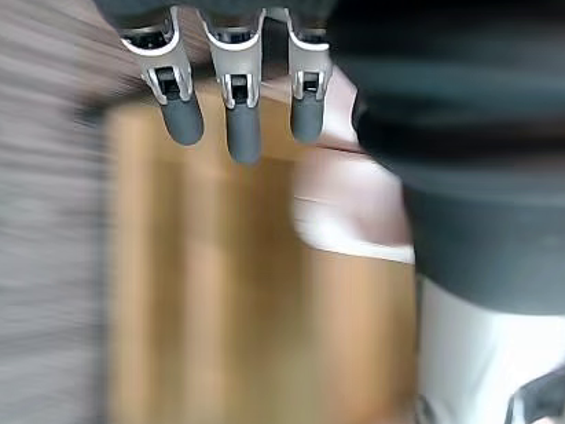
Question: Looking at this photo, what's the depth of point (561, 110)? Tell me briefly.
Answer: 5.2 cm.

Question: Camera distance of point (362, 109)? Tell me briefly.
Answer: Approximately 7.2 cm.

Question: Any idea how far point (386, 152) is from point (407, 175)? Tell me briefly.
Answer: It's about 0.5 cm.

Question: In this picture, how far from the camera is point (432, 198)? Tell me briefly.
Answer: Around 6.6 cm.

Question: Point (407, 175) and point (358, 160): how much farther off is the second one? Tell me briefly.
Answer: By about 24.2 cm.

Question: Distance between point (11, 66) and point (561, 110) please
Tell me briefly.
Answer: About 63.6 cm.

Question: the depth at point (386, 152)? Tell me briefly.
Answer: Estimated at 6.7 cm.

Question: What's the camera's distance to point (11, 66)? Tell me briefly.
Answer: Point (11, 66) sits about 52.5 cm away.

